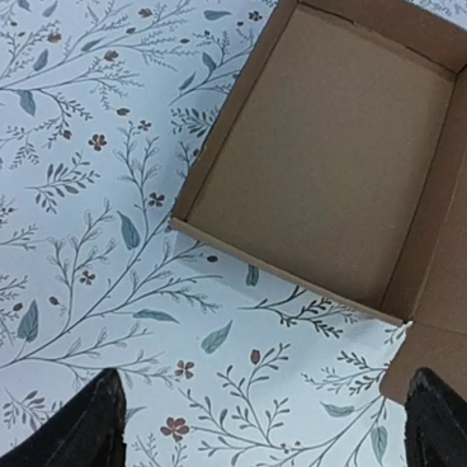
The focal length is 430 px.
the box located at column 437, row 179 approach depth from fingertips (cm) = 26.3
the box located at column 437, row 179 offset left or right of the fingertips (cm; use signs: + is right) = 15.0
